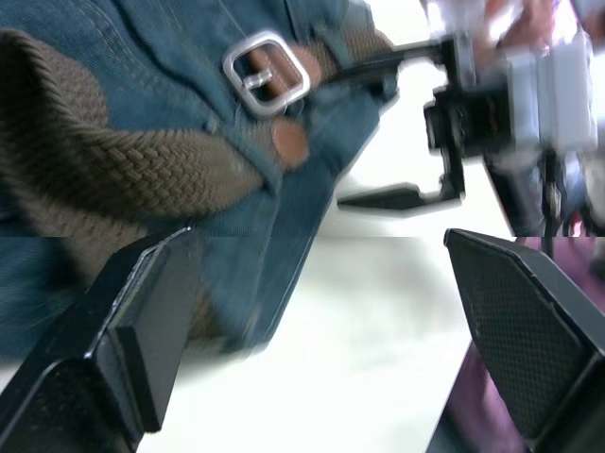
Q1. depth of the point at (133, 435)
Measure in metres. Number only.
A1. 0.063

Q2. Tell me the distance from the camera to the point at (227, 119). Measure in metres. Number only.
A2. 0.197

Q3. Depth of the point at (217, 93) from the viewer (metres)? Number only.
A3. 0.197

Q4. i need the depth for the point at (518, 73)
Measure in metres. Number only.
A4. 0.168

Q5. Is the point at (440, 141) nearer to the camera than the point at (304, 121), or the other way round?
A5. point at (440, 141)

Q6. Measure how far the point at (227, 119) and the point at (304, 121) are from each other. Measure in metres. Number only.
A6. 0.063

